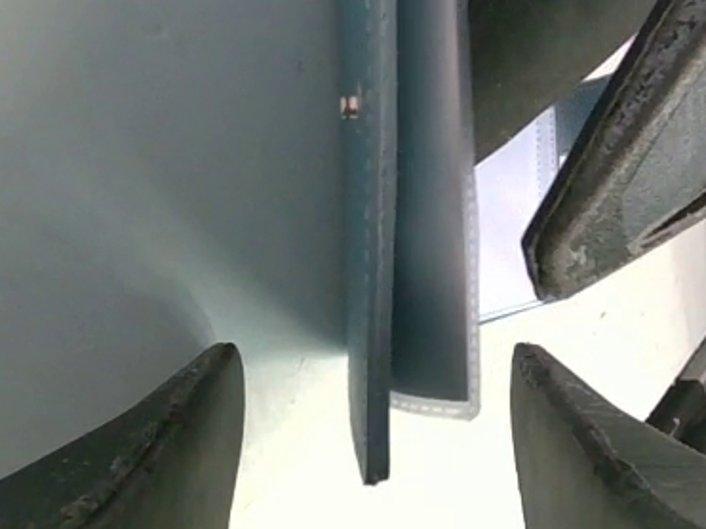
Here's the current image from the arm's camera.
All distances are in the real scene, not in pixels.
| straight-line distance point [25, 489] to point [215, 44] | 3.6 in |
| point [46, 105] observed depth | 5.0 in |
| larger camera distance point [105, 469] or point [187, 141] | point [187, 141] |
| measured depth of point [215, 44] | 5.9 in |
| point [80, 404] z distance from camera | 5.2 in |
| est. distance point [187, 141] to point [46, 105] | 1.0 in |
